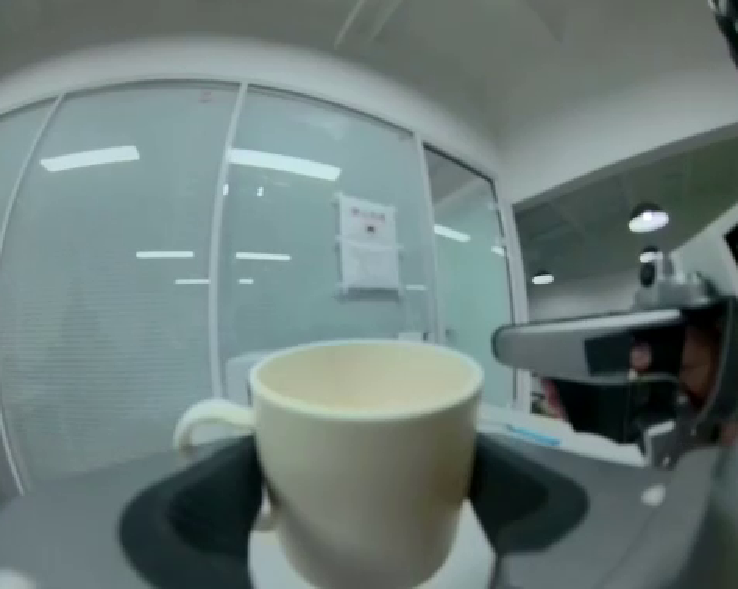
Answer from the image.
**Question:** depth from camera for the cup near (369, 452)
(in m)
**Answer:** 0.043 m

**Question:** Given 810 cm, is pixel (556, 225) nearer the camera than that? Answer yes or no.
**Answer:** yes

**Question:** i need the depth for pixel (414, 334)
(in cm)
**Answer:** 93.0 cm

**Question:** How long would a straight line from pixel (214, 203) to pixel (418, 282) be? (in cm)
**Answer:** 100.6 cm

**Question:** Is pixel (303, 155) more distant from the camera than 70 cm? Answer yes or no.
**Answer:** yes

